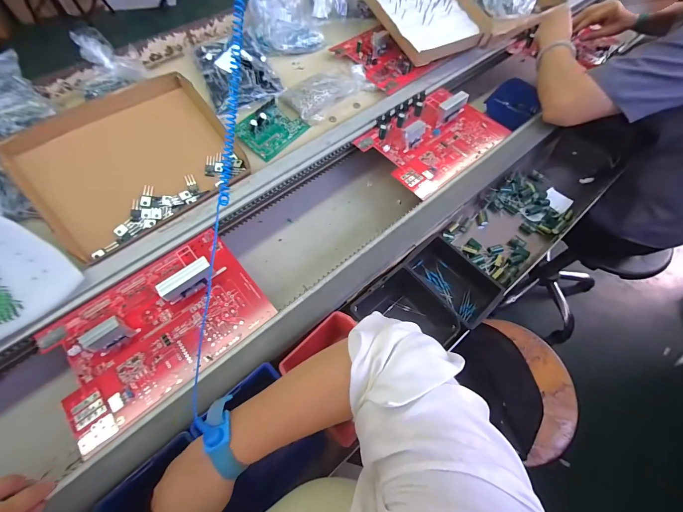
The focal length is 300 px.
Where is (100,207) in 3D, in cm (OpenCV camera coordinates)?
(-54.0, -10.8, 68.3)

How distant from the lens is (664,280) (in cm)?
150.6

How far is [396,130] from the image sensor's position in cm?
65.8

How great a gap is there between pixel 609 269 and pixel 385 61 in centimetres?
86.6

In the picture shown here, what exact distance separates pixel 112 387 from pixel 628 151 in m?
1.081

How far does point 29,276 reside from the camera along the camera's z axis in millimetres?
457

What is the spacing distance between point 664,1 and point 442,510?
939 mm

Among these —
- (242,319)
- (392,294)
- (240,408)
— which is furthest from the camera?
(392,294)

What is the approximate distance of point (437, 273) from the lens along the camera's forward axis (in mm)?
547

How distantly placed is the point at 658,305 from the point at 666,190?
1.034m

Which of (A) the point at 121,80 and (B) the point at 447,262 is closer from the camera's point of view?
(B) the point at 447,262

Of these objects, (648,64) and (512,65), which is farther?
(512,65)

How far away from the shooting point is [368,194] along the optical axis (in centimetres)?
71.5

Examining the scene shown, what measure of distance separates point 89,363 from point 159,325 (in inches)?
3.88

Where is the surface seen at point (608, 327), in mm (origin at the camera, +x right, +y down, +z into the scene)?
(1268, 340, 1447)

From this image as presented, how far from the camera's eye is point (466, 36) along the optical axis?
72.1 cm

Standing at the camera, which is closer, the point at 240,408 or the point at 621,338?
the point at 240,408

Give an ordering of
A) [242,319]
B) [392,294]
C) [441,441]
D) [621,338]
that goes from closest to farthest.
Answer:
[441,441] → [242,319] → [392,294] → [621,338]

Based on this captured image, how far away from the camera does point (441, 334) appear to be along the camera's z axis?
476 millimetres

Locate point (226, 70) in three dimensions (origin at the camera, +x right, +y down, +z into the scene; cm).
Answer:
(-24.7, -39.8, 65.5)

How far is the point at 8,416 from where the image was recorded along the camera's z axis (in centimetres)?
49.6

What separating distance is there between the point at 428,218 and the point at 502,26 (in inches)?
24.55

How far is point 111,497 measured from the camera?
1.108 feet
